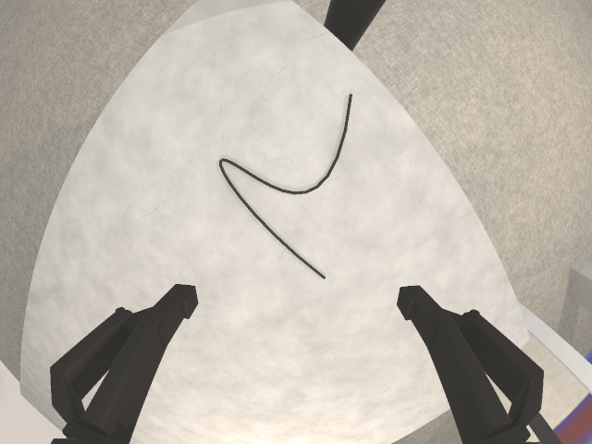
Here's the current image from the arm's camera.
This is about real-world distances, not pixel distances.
The Euclidean distance from the spot at (215, 331) to the spot at (331, 418) measures 376 mm.
The real-world distance between the spot at (76, 197) and the spot at (50, 190) is approximately 1206 mm.
The spot at (304, 67) and the spot at (90, 155) sit about 378 mm from each other.
The z-distance from the camera to the spot at (331, 418) is 516 mm.
